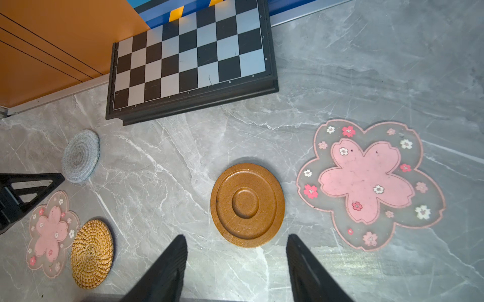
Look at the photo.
Right now, the wooden coaster seen at 247,204 is 15.7 centimeters from the gripper tips.
Laterally, the grey-blue spiral coaster seen at 81,152 lies away from the gripper tips by 33.0 centimeters left.
Only counting the approach direction, the grey-blue spiral coaster seen at 81,152 is forward of the fingertip plane by 26.3 centimeters.
